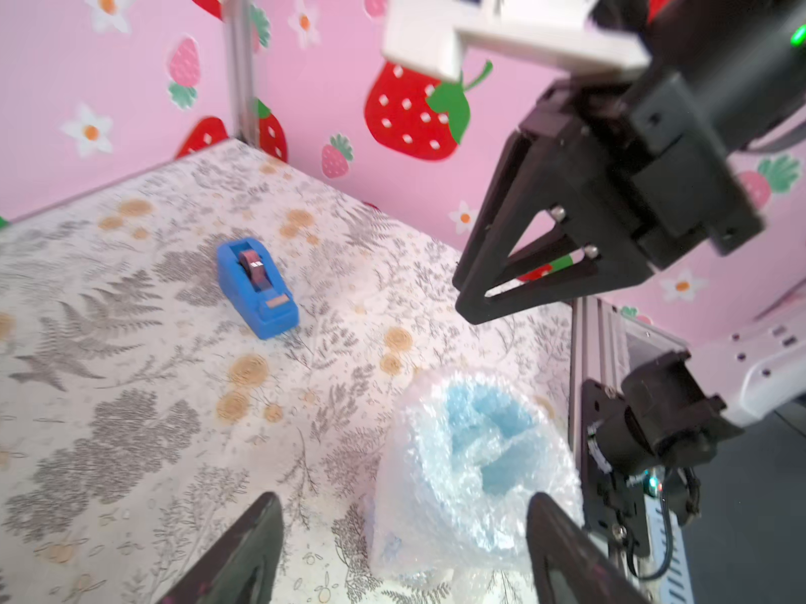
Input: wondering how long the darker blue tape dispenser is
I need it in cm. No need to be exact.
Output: 11
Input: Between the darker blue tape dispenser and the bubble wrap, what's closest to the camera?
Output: bubble wrap
